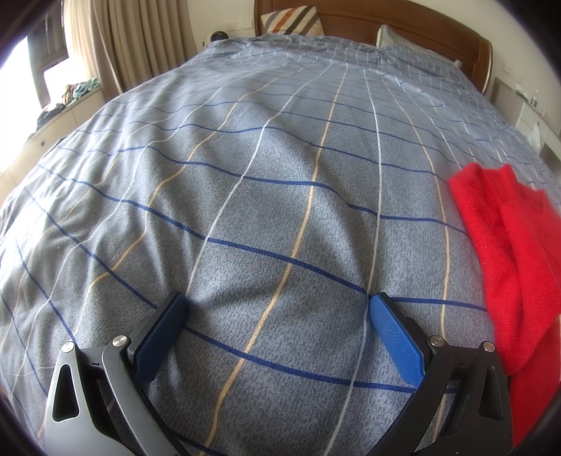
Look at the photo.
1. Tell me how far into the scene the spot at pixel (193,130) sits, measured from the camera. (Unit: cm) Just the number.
17.5
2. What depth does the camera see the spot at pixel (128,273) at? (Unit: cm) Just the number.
9.5
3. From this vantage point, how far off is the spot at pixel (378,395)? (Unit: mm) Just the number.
60
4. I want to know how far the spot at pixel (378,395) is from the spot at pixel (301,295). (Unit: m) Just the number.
0.056
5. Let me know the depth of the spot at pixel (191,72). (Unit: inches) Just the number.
15.5
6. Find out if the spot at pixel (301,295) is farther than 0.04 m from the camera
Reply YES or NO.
YES
